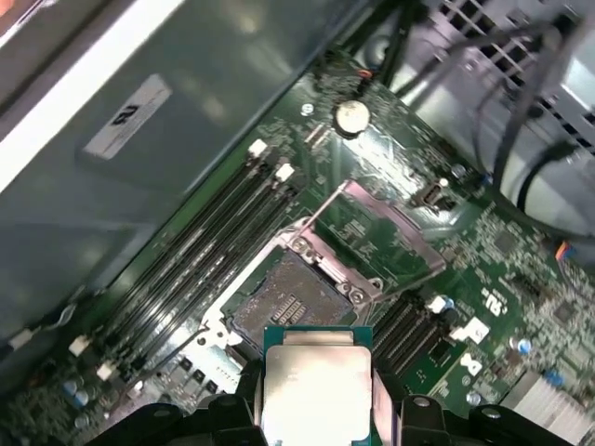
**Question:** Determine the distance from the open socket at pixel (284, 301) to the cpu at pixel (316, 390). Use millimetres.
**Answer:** 76 millimetres

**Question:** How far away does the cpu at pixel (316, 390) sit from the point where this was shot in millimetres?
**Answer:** 148 millimetres

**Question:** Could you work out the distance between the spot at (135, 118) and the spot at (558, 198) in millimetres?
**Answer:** 260 millimetres

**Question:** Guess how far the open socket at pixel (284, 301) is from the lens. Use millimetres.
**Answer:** 219 millimetres

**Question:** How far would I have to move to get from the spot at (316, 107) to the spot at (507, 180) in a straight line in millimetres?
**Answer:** 136 millimetres

